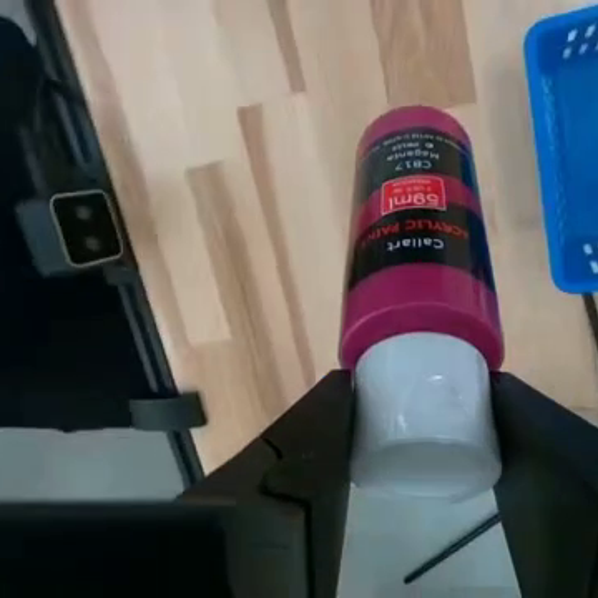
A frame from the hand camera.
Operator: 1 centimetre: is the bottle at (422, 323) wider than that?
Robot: Yep.
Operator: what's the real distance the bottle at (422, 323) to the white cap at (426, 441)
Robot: 2.3 centimetres.
